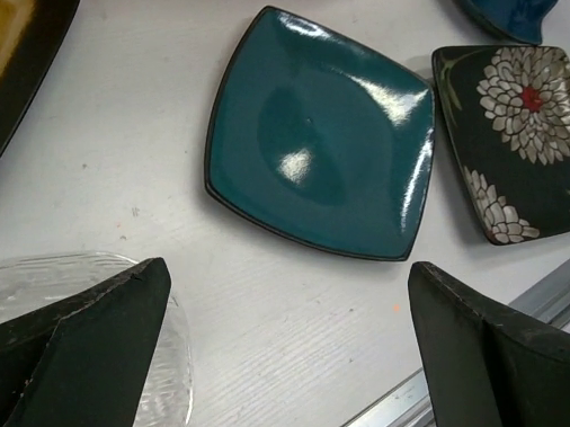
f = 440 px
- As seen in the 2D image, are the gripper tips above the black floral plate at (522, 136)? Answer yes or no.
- No.
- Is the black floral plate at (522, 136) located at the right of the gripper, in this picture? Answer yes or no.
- Yes.
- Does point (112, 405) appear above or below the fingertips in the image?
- Below.
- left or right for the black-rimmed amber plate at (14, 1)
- Left.
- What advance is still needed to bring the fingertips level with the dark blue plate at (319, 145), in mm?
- About 185 mm.
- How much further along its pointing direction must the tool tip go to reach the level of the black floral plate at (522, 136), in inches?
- About 10.4 in.
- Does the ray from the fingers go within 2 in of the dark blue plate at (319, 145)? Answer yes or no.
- No.
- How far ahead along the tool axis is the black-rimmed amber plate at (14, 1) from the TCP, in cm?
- About 21.3 cm.
